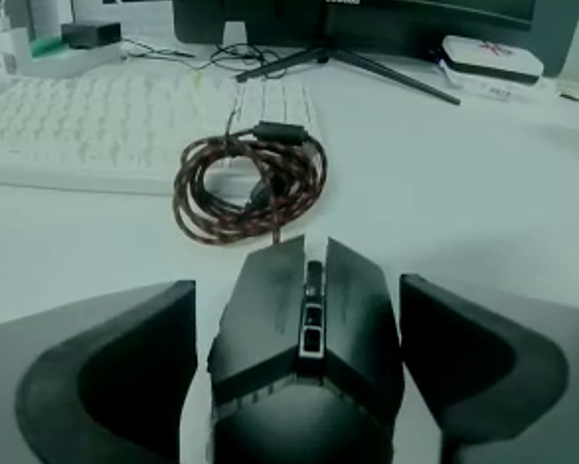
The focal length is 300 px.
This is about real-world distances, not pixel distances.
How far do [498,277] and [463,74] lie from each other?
35.2 centimetres

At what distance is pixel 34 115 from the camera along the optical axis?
199 mm

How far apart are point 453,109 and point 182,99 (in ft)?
1.049

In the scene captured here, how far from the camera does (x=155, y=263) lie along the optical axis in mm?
158

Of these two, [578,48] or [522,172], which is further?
[578,48]

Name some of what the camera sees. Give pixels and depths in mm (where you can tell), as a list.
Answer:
- black computer mouse (301, 427)
- white keyboard (70, 135): 188 mm

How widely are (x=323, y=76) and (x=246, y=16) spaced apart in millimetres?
169

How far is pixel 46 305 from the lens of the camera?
5.35 inches

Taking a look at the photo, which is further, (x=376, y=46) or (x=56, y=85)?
(x=376, y=46)

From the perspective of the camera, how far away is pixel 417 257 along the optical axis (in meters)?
0.169

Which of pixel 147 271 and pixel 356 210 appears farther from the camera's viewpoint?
pixel 356 210

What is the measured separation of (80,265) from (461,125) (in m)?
0.366

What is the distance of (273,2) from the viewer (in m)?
0.282

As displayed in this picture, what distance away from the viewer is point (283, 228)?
17.9 centimetres

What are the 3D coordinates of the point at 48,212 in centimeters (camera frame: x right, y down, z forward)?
(-15.9, -0.3, 17.2)

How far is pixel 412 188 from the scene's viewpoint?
0.212m

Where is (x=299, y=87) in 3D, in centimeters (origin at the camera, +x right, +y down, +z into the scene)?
(0.8, -13.2, 25.1)

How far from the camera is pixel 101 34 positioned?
32.3 centimetres
